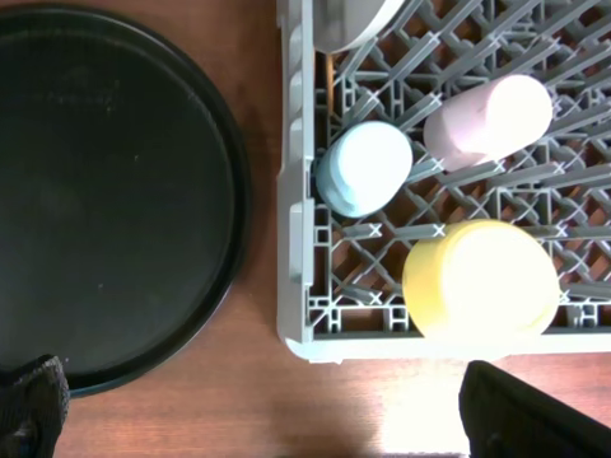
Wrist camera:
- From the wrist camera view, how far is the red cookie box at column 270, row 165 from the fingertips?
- Not visible.
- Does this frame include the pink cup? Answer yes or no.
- Yes.
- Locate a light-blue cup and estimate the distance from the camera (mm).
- column 363, row 166, 314 mm
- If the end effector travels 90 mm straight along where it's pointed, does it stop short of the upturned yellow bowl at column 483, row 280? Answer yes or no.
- Yes.
